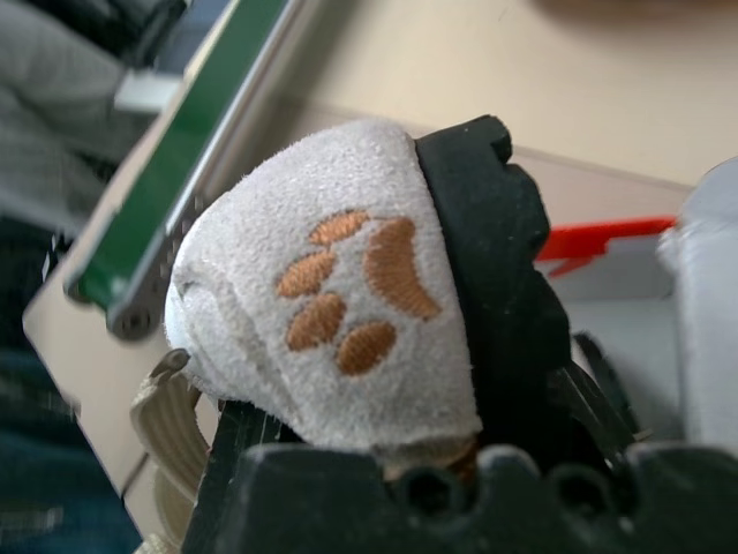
how far between the spot at (105,232) and the shoe located at (334,346)
[millimeters] Answer in JSON.
Answer:
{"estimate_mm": 372}
From the camera's point of view, is the spot at (622,177) or the spot at (367,289) farther away? Answer in JSON.
Answer:
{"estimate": "spot at (622,177)"}
How far apart are the spot at (521,67) and the spot at (367,289) in real space, point to point, in millimeters? Answer in JSON.
Answer:
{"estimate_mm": 316}
Which has more distance from the camera: the shoe located at (334,346) or the spot at (531,151)? Answer in JSON.
Answer:
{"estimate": "spot at (531,151)"}
